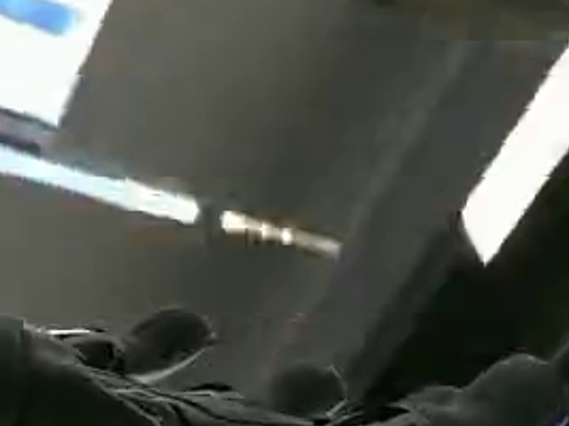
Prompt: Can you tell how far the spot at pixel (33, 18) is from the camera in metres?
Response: 2.14 meters

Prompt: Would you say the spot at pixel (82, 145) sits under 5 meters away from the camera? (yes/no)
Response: Yes

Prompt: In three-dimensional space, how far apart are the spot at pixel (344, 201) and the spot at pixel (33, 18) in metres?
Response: 0.96 meters

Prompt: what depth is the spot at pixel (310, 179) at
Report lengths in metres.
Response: 2.50 meters

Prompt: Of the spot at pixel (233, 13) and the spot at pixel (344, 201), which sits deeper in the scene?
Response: The spot at pixel (344, 201)

